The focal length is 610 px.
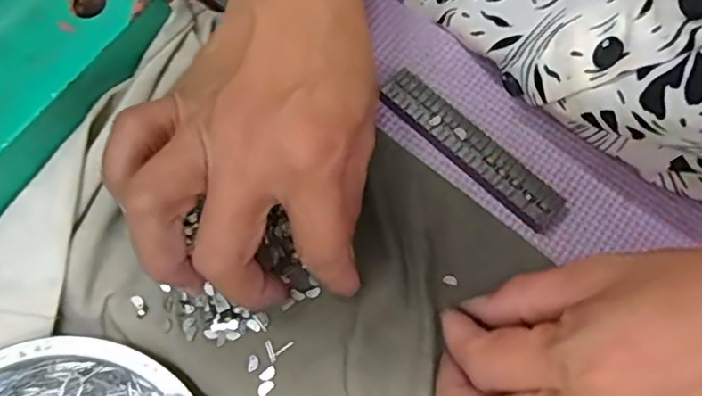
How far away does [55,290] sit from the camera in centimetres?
24.0

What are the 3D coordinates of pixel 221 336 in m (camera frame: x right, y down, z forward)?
(-0.054, 0.058, 0.254)

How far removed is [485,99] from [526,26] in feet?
0.158

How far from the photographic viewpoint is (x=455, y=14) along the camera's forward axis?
0.989 ft

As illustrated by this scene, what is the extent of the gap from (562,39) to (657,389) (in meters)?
0.136

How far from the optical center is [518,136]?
11.71 inches

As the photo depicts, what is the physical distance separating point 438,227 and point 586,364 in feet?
0.340

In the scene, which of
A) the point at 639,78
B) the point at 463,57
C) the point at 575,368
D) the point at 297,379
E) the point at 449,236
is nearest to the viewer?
the point at 575,368

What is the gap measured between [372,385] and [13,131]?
6.86 inches

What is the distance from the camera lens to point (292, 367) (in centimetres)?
25.3

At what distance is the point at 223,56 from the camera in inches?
8.86

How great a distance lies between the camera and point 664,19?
0.210 m

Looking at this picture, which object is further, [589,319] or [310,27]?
[310,27]

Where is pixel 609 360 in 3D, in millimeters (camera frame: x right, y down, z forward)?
(79, 50, 185)

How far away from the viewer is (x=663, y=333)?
0.614 ft

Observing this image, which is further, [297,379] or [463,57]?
[463,57]

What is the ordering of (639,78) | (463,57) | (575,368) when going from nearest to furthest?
(575,368), (639,78), (463,57)

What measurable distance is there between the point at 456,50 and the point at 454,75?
0.014 meters

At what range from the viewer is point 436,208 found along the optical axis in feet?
0.928

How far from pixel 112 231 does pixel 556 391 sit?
0.184 m

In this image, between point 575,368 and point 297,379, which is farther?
point 297,379

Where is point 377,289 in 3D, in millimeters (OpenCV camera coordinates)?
(11, 39, 262)

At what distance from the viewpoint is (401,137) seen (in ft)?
0.963
